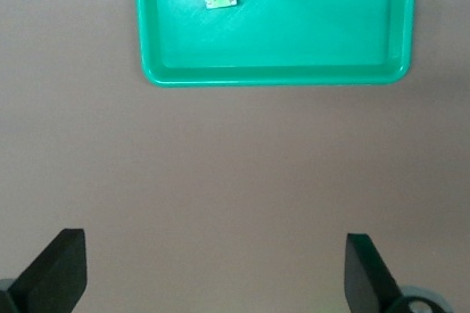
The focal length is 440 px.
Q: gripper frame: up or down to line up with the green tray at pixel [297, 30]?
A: Up
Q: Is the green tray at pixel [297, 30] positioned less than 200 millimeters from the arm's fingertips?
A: No
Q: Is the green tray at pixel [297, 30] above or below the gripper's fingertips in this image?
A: Above
